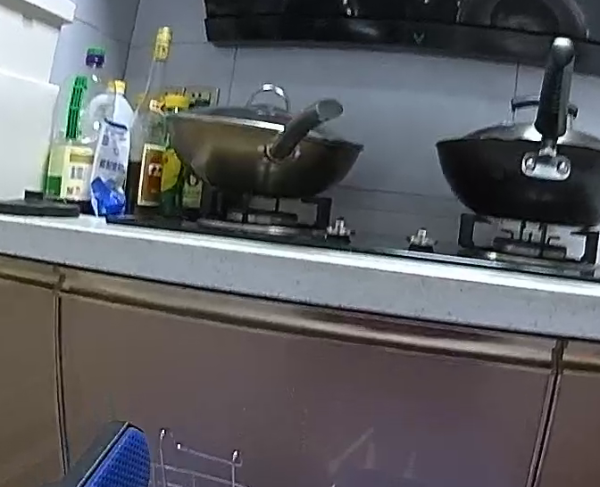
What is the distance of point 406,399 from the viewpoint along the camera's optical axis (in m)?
0.523

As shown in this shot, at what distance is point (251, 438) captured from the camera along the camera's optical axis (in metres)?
0.571

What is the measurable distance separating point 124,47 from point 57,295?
2.616 ft

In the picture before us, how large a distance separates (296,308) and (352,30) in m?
0.693

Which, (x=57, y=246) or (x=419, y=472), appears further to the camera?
(x=57, y=246)

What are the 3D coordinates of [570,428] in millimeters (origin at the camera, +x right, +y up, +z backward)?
(267, -186, -481)

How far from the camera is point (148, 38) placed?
1.231 metres

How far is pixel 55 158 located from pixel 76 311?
359 millimetres

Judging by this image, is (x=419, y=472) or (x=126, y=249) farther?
(x=126, y=249)

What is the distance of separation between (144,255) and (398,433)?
327 millimetres

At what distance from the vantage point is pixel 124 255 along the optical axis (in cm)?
59.2

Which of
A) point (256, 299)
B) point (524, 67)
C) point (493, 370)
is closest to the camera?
point (493, 370)

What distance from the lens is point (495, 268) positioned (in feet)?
1.946

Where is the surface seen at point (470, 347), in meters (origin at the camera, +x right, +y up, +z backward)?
(0.163, -0.100, -0.503)

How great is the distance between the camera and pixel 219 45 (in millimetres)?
1153

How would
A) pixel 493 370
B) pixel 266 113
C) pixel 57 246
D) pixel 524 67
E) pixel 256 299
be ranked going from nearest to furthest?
pixel 493 370
pixel 256 299
pixel 57 246
pixel 266 113
pixel 524 67

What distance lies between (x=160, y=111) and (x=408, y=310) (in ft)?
2.174

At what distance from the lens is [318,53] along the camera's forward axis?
1118mm

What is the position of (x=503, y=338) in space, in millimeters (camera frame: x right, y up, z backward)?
(192, -91, -494)

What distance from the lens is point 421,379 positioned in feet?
1.700

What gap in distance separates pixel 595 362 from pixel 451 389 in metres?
0.146

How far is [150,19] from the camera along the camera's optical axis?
1.228 m

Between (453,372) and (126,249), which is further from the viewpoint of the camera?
(126,249)
